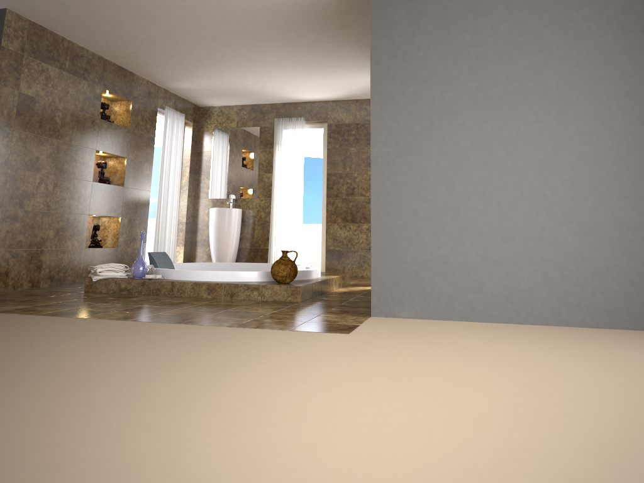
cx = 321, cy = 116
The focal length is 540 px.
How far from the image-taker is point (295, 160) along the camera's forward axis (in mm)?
7961

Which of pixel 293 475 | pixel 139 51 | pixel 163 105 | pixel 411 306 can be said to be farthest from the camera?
pixel 163 105

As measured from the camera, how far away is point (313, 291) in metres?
4.69

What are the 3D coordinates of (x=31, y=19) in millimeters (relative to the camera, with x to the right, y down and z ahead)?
(-2775, -930, 5197)

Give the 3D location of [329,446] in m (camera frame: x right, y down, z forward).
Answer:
(0.02, 0.80, 1.32)

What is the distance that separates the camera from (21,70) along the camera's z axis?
5081mm

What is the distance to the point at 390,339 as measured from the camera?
9.02ft

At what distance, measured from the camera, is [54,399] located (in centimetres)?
166

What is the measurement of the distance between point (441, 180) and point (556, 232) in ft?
2.51

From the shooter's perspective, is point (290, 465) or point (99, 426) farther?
point (99, 426)

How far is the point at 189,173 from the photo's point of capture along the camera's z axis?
8.14 meters

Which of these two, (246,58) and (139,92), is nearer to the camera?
(246,58)

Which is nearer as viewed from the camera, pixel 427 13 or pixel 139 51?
pixel 427 13

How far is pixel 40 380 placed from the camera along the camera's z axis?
6.12 feet

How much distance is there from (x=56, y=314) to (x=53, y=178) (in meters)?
2.34

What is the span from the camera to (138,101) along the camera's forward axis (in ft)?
22.7

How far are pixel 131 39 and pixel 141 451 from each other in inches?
195

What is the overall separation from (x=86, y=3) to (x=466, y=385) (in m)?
4.37

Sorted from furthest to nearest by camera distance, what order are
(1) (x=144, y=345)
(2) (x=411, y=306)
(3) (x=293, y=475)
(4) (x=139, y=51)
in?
(4) (x=139, y=51) > (2) (x=411, y=306) > (1) (x=144, y=345) > (3) (x=293, y=475)

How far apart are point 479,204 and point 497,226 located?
171 mm

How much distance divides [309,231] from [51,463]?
9232 millimetres

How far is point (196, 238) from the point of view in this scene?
8092mm

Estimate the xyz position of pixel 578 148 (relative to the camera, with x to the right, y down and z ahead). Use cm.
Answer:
(164, 20, 348)
